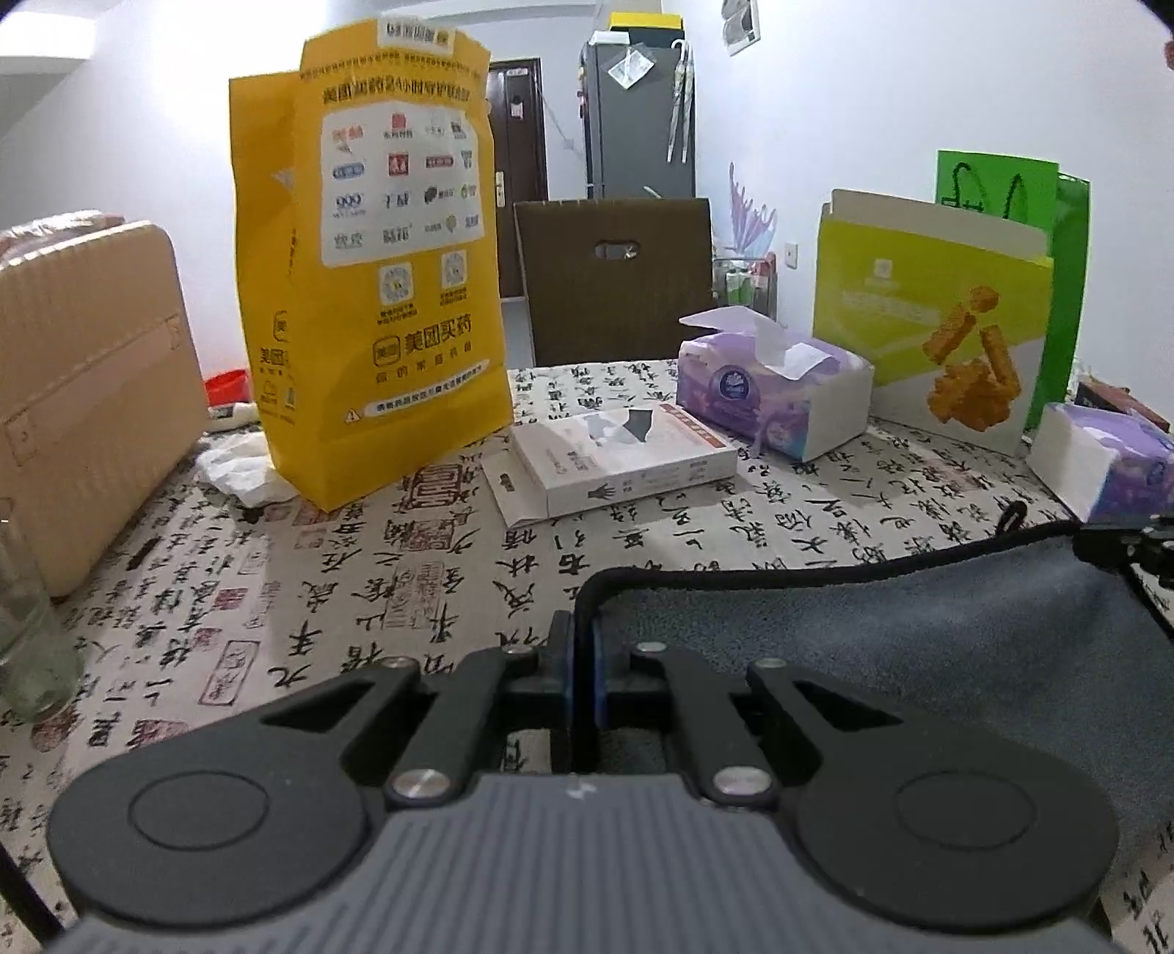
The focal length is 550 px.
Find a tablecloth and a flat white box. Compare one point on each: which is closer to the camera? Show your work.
Tablecloth: pixel (367, 588), depth ≈ 27.1 cm
Flat white box: pixel (624, 456), depth ≈ 33.7 cm
Comparison: 27.1 < 33.7
Closer: tablecloth
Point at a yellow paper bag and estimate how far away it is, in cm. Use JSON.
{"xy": [367, 279], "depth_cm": 27.4}
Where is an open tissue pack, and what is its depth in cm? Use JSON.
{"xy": [771, 397], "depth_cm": 35.8}
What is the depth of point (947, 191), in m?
0.42
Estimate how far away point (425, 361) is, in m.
0.33
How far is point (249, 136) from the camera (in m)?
0.23
